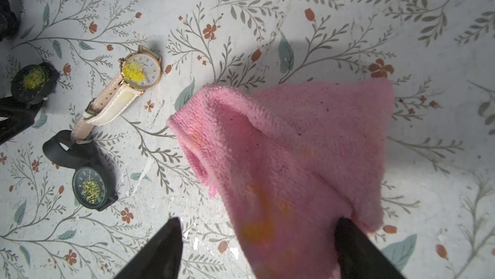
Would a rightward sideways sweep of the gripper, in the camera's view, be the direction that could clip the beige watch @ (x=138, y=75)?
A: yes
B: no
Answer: B
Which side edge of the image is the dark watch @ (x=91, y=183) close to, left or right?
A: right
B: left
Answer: B
